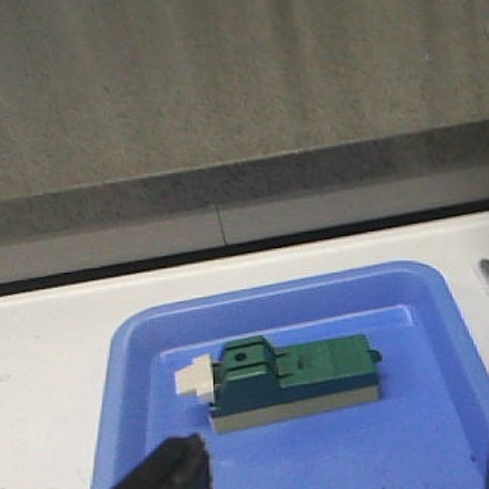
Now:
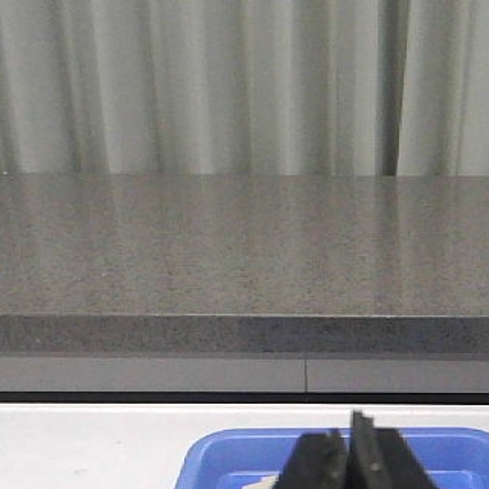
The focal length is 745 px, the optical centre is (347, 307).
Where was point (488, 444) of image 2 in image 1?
[420, 275]
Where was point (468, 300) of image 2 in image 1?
[379, 115]
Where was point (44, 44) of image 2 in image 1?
out of view
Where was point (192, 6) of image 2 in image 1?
out of view
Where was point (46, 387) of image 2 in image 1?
out of view
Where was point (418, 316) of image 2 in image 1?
[327, 145]
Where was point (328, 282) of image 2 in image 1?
[224, 117]
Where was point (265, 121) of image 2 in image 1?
out of view
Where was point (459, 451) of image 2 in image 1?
[391, 286]
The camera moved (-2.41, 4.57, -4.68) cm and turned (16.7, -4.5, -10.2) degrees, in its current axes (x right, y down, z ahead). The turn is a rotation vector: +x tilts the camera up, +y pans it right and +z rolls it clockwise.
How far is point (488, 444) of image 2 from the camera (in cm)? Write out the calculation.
In image 1: (420, 275)
Lens distortion: small
With the camera's turn undone = (420, 275) rotated by (-16.7, 4.5, 10.2) degrees = (468, 516)
Shift in y = 516 - 444 = 72 px
Pixels from centre = 516 - 307 = 209 px
Depth = (focal length * move down - pixels from centre * move ahead) / shift = (745 * 4.57 - 209 * (-4.68)) / 72 = (3404.65 - (-978.12)) / 72 = 4382.77 / 72 = 60.9 cm
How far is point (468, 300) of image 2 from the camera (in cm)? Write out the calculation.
In image 1: (379, 115)
Lens distortion: small
With the camera's turn undone = (379, 115) rotated by (-16.7, 4.5, 10.2) degrees = (450, 348)
Shift in y = 348 - 300 = 48 px
Pixels from centre = 348 - 307 = 41 px
Depth = (focal length * move down - pixels from centre * move ahead) / shift = (745 * 4.57 - 41 * (-4.68)) / 48 = (3404.65 - (-191.88)) / 48 = 3596.53 / 48 = 74.9 cm
